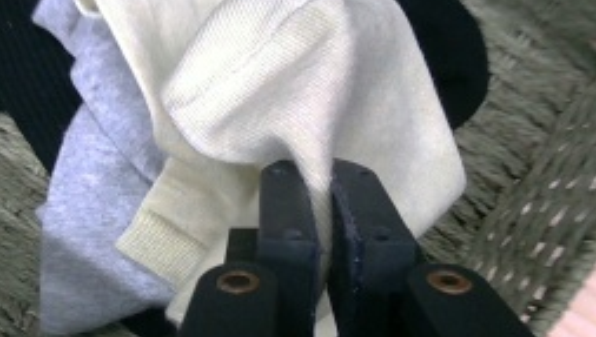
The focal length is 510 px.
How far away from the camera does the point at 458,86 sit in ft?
0.679

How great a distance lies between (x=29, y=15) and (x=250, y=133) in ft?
0.418

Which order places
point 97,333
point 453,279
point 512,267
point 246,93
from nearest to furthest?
point 453,279
point 246,93
point 512,267
point 97,333

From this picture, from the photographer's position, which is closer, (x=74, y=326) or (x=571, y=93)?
(x=74, y=326)

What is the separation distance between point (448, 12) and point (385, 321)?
0.530 ft

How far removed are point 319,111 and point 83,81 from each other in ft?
0.345

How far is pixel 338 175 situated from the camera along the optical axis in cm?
10.7

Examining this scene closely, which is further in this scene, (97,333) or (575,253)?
(97,333)

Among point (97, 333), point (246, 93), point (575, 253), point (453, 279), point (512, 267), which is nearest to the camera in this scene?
point (453, 279)

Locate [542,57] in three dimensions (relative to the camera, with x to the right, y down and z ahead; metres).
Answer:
(0.100, -0.046, 0.216)

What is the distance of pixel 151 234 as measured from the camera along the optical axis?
0.177 metres

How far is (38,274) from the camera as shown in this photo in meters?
0.201

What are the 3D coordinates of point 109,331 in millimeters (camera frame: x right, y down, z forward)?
(-76, 66, 202)

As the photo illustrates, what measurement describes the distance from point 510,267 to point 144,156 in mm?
130

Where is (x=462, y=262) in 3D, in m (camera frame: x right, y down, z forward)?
(0.065, 0.037, 0.207)

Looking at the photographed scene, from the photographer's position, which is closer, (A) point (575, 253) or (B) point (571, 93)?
(A) point (575, 253)

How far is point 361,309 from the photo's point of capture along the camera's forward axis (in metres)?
0.080

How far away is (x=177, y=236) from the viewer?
0.590 feet

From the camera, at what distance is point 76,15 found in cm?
18.4

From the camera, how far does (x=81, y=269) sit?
18.1 centimetres

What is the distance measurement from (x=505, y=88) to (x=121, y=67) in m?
0.152

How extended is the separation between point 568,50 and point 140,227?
18.5 centimetres

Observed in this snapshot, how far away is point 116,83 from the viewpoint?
6.89 inches
